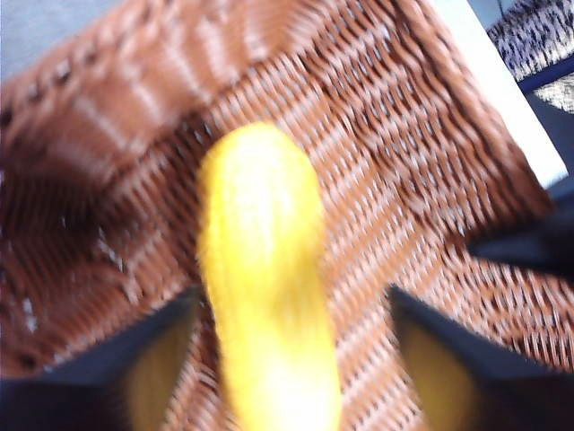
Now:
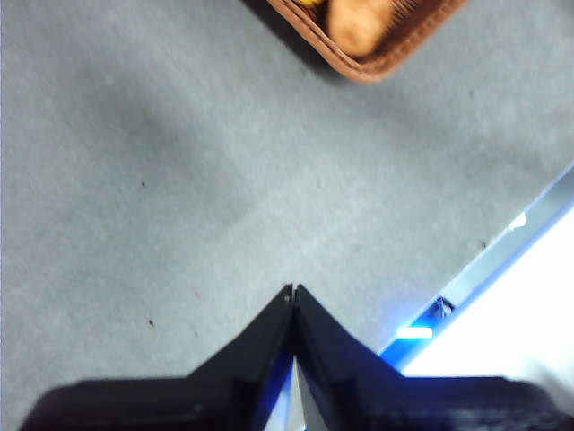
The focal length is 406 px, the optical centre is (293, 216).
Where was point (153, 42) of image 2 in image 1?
out of view
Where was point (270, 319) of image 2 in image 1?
on the gripper
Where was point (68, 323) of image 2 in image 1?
out of view
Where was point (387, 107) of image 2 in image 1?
hidden
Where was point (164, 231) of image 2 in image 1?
out of view
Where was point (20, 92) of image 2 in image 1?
out of view
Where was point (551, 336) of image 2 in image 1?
out of view
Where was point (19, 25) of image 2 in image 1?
out of view
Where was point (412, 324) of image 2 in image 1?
out of view
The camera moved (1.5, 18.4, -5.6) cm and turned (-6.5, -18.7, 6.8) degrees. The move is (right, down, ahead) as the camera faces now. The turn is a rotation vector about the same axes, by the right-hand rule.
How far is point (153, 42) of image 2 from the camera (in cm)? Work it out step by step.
In image 1: out of view, so can't triangulate
Estimated depth ≈ 39.7 cm
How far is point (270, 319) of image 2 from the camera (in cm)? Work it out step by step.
In image 1: it moves with the camera, so can't triangulate
Estimated depth ≈ 10.4 cm
